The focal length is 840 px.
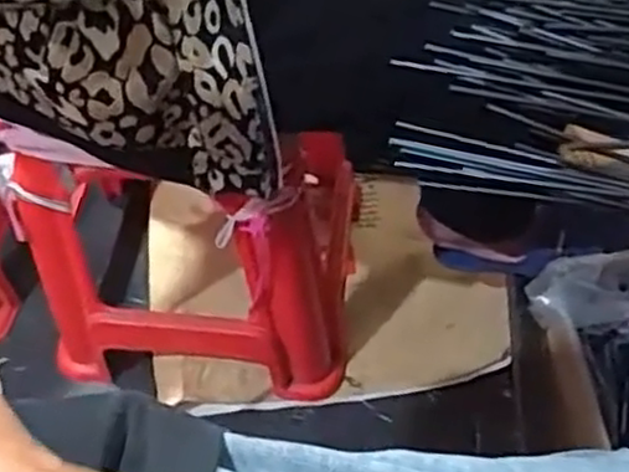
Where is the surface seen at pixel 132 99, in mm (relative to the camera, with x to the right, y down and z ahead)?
(-144, -108, 672)

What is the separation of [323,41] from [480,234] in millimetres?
350

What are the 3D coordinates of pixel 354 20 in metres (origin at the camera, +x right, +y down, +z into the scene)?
(0.032, -0.172, 0.670)

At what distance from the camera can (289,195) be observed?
2.852 ft

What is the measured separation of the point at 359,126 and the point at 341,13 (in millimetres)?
98

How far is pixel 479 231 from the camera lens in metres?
0.94

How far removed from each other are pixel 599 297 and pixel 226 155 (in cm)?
46.2

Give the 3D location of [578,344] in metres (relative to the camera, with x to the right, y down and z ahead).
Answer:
(0.287, 0.118, 0.896)

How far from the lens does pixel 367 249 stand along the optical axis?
1254 mm

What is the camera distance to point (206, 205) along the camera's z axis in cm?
129.7

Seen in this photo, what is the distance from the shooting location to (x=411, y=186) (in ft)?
4.31

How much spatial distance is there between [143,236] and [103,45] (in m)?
0.66

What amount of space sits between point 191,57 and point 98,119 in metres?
0.10

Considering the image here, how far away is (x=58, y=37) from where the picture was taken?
653 mm

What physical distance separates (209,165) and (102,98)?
0.385 ft

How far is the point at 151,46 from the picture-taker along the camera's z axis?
0.64 meters

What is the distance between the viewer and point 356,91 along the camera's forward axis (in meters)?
0.69

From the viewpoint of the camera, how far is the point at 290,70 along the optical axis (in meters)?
0.69
